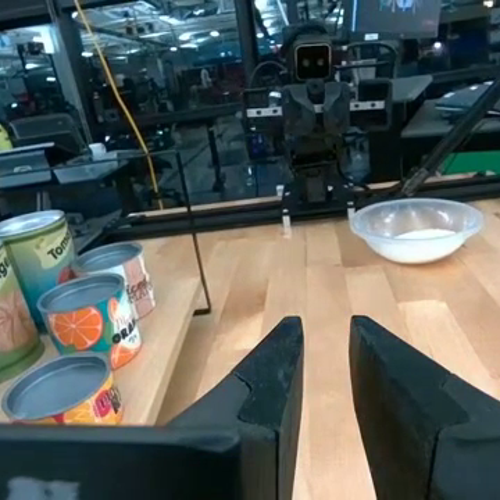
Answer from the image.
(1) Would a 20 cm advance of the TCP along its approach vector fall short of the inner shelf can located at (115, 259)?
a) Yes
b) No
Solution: a)
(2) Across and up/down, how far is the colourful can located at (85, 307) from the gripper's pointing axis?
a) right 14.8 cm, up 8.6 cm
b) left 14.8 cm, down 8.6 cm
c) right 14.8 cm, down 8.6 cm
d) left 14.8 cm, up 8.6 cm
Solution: b)
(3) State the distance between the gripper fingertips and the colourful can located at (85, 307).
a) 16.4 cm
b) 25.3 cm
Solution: b)
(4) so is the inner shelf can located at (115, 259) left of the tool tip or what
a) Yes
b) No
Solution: a)
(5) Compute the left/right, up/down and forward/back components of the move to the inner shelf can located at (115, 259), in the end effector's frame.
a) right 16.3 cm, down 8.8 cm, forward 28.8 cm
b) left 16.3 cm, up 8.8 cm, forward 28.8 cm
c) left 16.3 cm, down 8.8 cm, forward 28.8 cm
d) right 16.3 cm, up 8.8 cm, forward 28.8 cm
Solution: c)
